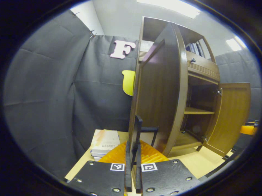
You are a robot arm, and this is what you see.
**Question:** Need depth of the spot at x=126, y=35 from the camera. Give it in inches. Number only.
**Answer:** 15.3

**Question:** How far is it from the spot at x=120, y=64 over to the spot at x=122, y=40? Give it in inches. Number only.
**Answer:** 6.9

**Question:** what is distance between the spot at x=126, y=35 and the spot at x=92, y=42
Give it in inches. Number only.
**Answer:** 8.1

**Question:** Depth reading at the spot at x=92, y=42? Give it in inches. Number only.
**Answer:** 13.1

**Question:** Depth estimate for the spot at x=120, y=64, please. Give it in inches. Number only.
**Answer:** 14.6

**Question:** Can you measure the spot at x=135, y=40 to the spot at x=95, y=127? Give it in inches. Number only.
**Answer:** 22.1

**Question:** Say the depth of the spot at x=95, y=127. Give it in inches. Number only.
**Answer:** 15.0

